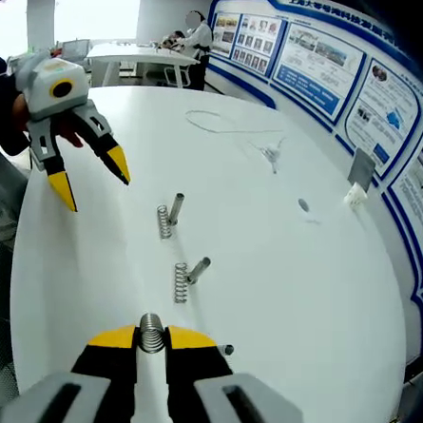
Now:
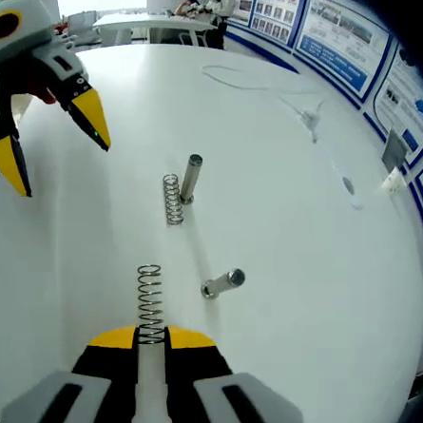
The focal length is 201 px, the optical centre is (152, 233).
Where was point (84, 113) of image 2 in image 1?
[115, 161]
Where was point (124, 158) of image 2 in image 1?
[128, 193]
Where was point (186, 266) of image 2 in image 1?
[175, 265]
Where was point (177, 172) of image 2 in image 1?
[166, 203]
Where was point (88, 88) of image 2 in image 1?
[116, 145]
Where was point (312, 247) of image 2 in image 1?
[266, 252]
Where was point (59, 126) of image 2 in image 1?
[72, 159]
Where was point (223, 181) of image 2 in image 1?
[198, 209]
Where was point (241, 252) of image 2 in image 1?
[211, 256]
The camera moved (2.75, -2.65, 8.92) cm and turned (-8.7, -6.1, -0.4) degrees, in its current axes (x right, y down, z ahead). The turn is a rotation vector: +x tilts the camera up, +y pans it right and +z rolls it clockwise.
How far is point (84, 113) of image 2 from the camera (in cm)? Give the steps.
In image 1: (115, 161)
Lens distortion: too large to triangulate
Depth by eye ≈ 11.7 cm
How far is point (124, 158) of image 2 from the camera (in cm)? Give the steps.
In image 1: (128, 193)
Lens distortion: too large to triangulate
Depth by eye ≈ 22.2 cm
